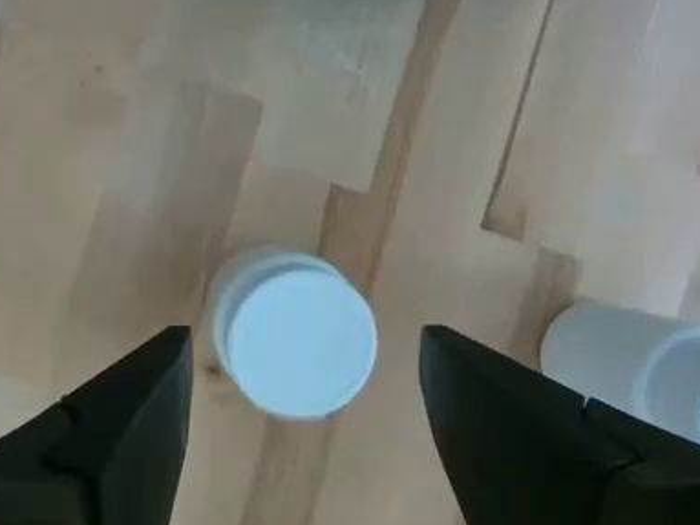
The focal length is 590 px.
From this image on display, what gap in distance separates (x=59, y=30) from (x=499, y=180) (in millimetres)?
160

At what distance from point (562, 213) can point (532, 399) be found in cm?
16.4

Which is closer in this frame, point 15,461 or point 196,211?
point 15,461

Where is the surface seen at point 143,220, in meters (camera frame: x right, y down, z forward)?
(-0.069, -0.014, 0.191)

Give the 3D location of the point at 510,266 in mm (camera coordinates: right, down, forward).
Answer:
(58, 1, 227)

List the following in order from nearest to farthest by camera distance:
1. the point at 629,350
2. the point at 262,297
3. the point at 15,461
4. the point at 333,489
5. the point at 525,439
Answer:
the point at 15,461
the point at 525,439
the point at 262,297
the point at 629,350
the point at 333,489

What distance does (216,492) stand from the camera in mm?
206

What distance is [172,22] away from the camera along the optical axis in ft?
0.617

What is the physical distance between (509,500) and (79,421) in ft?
0.182

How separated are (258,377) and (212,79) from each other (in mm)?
109

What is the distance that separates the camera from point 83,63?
0.596 ft

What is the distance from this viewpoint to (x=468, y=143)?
0.218 metres

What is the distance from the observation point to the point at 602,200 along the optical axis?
23.4cm

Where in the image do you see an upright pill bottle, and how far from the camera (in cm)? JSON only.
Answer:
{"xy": [295, 335], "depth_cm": 13.4}

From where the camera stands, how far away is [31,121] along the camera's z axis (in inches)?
7.05

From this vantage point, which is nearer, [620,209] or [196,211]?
[196,211]

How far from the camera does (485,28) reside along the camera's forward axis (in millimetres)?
216

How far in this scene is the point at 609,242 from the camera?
0.774 ft
